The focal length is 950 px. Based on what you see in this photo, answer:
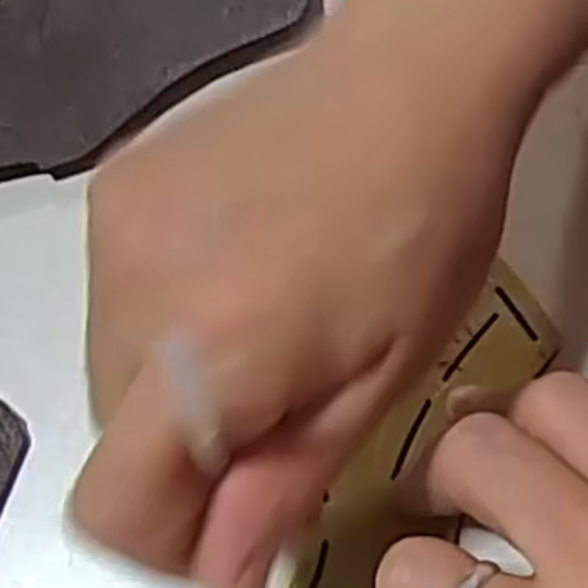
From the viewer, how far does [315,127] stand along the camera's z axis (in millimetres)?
181

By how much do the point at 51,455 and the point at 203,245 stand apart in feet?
0.383

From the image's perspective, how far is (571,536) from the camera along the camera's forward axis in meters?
0.179

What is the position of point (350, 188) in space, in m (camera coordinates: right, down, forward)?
(0.011, -0.019, 0.173)

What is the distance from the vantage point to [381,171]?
177mm

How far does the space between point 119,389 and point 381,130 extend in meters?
0.069

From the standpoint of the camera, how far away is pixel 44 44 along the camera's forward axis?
0.312m

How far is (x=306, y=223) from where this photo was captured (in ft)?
0.552

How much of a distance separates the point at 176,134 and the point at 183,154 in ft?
0.043

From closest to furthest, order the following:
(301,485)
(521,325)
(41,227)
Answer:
(301,485) → (521,325) → (41,227)

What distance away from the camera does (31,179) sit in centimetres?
30.0

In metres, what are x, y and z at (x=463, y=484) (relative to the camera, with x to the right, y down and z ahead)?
(0.035, 0.040, 0.193)

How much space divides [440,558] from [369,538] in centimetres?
5.1

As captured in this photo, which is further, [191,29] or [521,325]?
[191,29]

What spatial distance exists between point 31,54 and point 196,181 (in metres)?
0.158

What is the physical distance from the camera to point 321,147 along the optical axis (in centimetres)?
17.8

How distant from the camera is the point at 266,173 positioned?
17.3 centimetres

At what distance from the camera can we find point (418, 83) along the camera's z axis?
0.192 m

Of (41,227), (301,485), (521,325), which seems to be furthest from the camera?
(41,227)

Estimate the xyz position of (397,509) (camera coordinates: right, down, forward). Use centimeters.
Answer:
(2.6, 5.5, 23.7)

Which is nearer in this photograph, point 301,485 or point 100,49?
point 301,485

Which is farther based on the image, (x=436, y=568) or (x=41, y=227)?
(x=41, y=227)

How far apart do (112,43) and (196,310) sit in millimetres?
167
